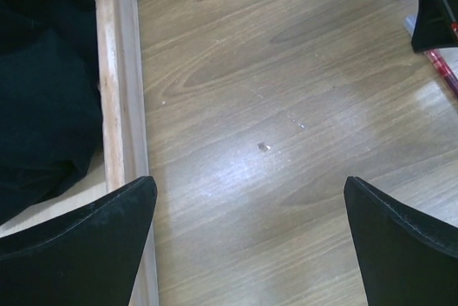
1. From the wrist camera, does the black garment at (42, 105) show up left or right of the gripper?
left
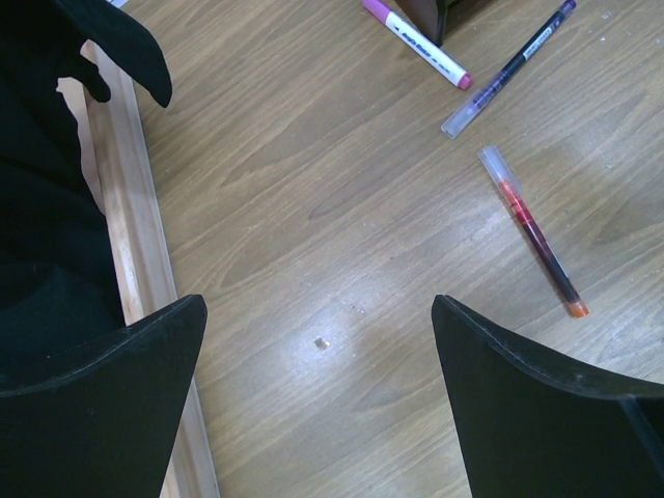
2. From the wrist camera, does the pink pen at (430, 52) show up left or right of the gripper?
right
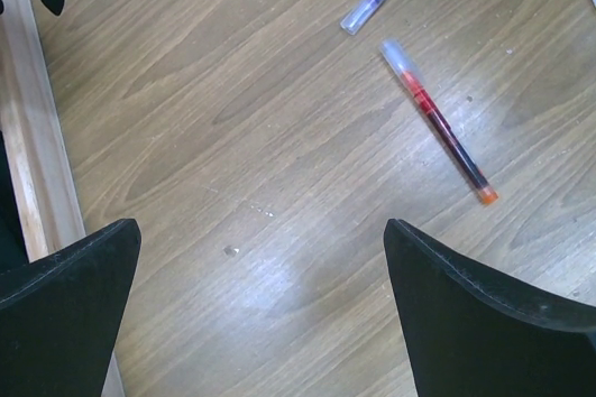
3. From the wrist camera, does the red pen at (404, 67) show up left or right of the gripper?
right
